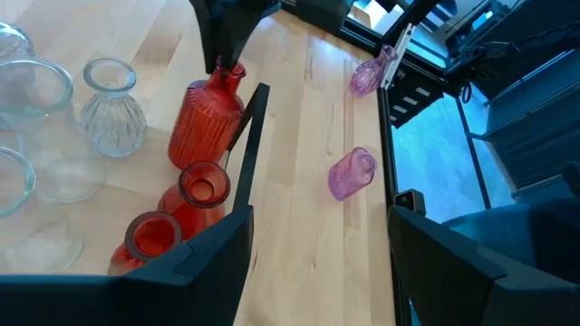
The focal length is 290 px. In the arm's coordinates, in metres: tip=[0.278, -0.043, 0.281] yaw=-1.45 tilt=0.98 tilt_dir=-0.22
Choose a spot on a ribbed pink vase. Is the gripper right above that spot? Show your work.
Ribbed pink vase: at (351, 173)
Going straight down, the gripper lands at: (190, 301)
Gap right in the image ≈ 0.196 m
Gap up in the image ≈ 0.183 m
Image right, in the arm's axes = (cos(yaw), sin(yaw)) = (cos(-1.45), sin(-1.45)) = (0.121, -0.993)
Image up, in the arm's axes = (-sin(yaw), cos(yaw)) = (0.993, 0.121)
Move = gap right × image right + gap up × image up = 0.196 × (0.121, -0.993) + 0.183 × (0.993, 0.121) = (0.205, -0.172) m
New position = tip + move = (0.278, -0.043) + (0.205, -0.172) = (0.483, -0.215) m
Length of the move = √(0.205² + (-0.172)²) = 0.268 m
Lined up (within 0.02 m)? 0.268 ≥ 0.02, so no
